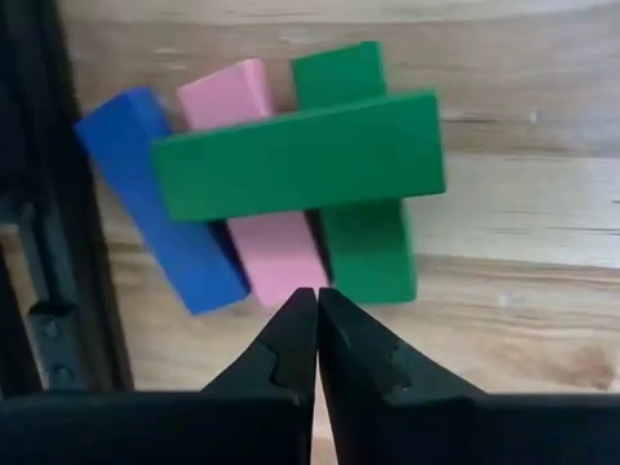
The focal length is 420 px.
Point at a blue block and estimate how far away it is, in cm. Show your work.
Location: (118, 131)
Edges: (108, 103), (227, 302)
Size in the image = sqrt((227 - 108)**2 + (302 - 103)**2) = 232 px
Physical size ~ 7.7 cm
Depth = focal length * physical size / size in the image = 420 * 7.7 / 232 = 13.9 cm
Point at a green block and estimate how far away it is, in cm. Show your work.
Location: (284, 163)
Edges: (157, 176), (439, 141)
Size in the image = sqrt((439 - 157)**2 + (176 - 141)**2) = 284 px
Physical size ~ 7.7 cm
Depth = focal length * physical size / size in the image = 420 * 7.7 / 284 = 11.4 cm
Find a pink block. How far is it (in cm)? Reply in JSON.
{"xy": [227, 98], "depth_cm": 11.7}
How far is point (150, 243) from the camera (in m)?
0.149
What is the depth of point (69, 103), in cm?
14.5
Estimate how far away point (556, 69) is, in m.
0.108
